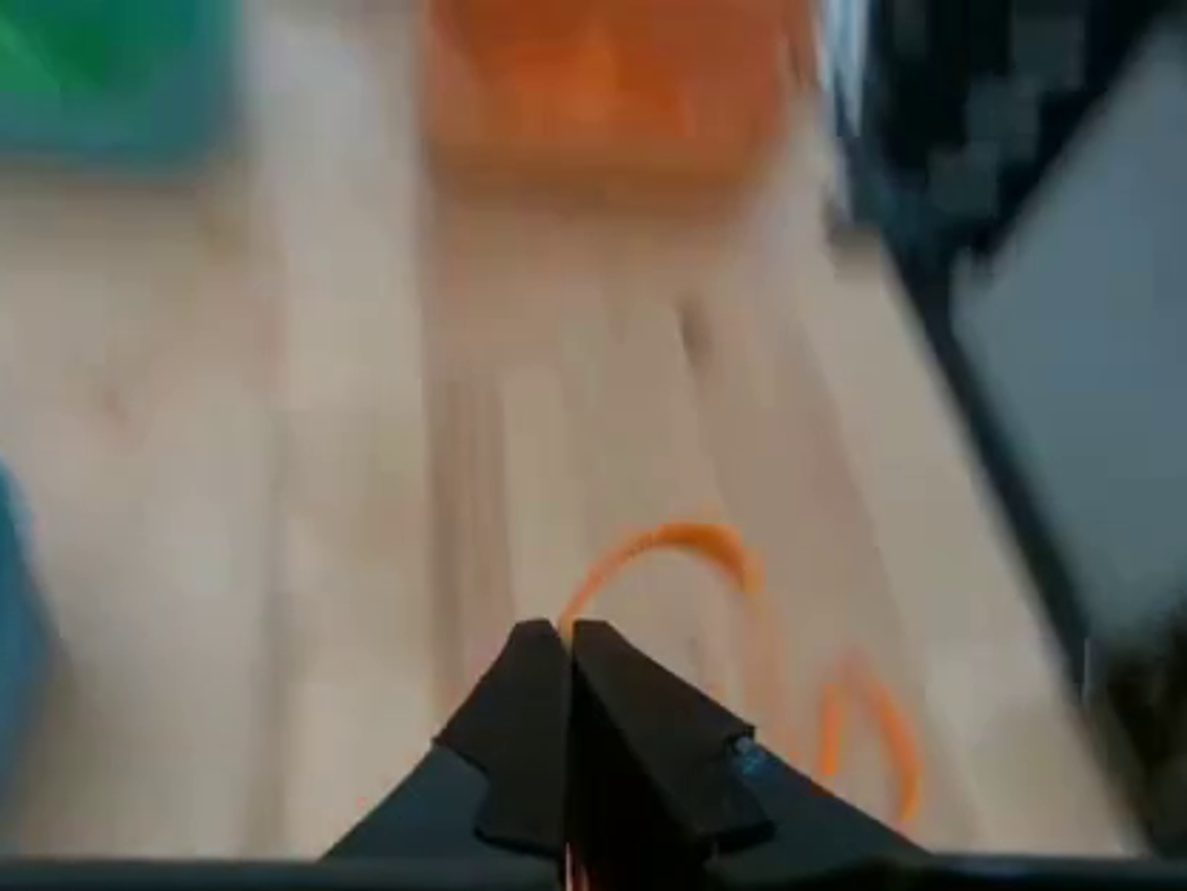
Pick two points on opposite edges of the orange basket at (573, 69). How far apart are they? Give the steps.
True span ≈ 14.0 cm
Edges: (425, 93), (801, 93)
Span in pixels = 801 - 425 = 376 px
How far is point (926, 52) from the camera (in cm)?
52.6
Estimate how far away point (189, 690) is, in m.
0.244
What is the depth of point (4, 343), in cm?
30.7
